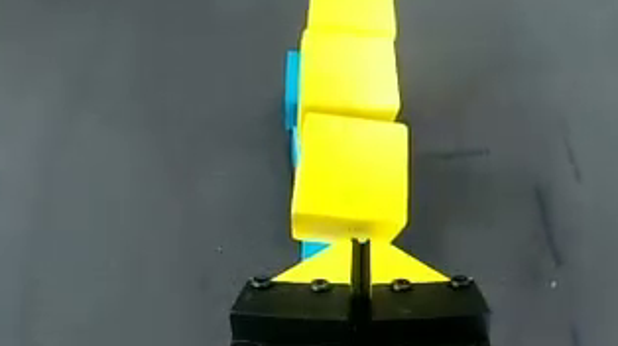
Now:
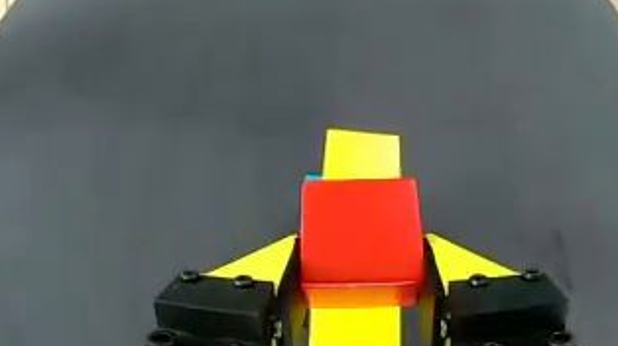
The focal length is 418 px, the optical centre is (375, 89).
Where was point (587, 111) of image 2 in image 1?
[578, 12]
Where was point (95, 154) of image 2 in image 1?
[64, 69]
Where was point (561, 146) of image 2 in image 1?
[556, 42]
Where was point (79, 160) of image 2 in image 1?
[48, 77]
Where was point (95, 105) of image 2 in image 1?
[65, 22]
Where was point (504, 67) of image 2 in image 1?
out of view
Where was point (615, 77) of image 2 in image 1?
out of view
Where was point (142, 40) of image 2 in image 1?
out of view
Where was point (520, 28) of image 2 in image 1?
out of view
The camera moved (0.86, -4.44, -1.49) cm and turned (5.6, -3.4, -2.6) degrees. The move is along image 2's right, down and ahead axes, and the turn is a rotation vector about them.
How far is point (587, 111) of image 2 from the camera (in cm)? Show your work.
Match in image 1: (578, 12)
Lens distortion: too large to triangulate
Estimated depth ≈ 32.2 cm
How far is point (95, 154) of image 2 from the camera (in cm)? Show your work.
Match in image 1: (64, 69)
Lens distortion: too large to triangulate
Estimated depth ≈ 23.3 cm
